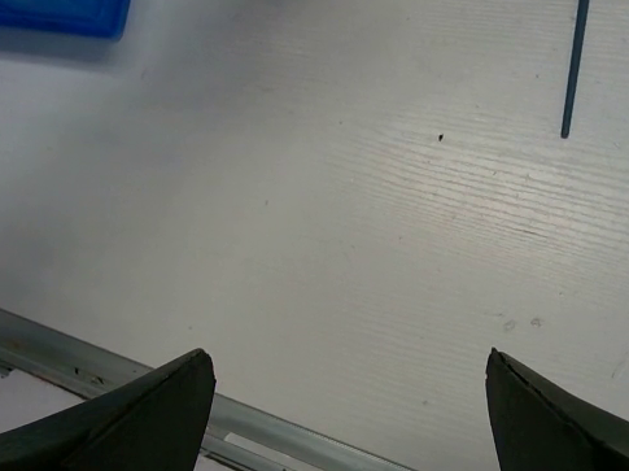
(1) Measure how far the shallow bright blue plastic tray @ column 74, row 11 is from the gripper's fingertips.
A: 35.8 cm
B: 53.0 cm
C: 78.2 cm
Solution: A
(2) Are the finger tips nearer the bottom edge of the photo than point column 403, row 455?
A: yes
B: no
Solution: B
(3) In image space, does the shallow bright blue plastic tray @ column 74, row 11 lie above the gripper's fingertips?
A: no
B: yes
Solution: B
